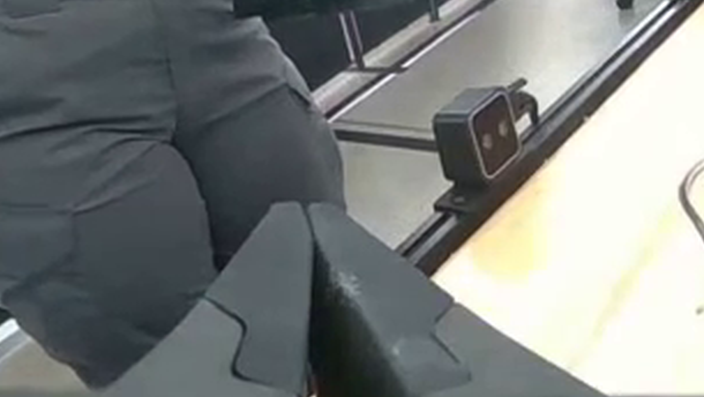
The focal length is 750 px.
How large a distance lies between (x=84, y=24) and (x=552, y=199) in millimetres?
375

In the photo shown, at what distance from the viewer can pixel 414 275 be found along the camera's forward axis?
0.279 feet

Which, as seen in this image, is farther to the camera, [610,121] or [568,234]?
[610,121]

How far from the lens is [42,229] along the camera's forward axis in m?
0.593

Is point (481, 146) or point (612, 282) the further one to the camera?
point (481, 146)

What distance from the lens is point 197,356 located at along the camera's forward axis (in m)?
0.064

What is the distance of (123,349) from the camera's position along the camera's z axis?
0.658 m

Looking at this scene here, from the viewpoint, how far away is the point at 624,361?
1.131 ft

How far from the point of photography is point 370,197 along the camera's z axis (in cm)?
256.3

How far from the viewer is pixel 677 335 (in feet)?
1.152

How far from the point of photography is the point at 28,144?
1.892 ft

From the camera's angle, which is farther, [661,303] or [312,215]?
[661,303]

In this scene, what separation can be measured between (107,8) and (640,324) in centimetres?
44.5

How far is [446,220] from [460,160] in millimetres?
38

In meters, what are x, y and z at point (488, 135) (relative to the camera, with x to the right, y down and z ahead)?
(0.082, -0.040, 0.481)

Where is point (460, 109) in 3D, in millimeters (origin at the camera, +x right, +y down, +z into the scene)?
(65, -56, 477)

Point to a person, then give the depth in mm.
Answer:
[72,63], 575 mm

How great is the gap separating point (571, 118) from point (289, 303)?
50.9 cm
